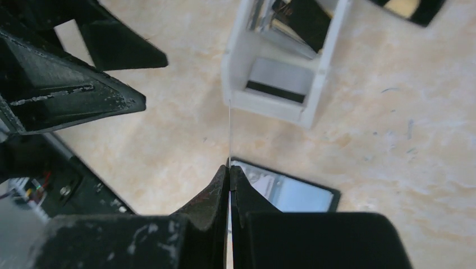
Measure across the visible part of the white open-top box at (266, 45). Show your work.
Actual span ≈ 12.3 cm
Edges: (230, 34), (328, 65)
Span in the image = sqrt((328 - 230)^2 + (65 - 34)^2) = 103 px
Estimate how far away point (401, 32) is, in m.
0.312
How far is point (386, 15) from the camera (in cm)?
31.7
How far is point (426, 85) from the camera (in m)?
0.299
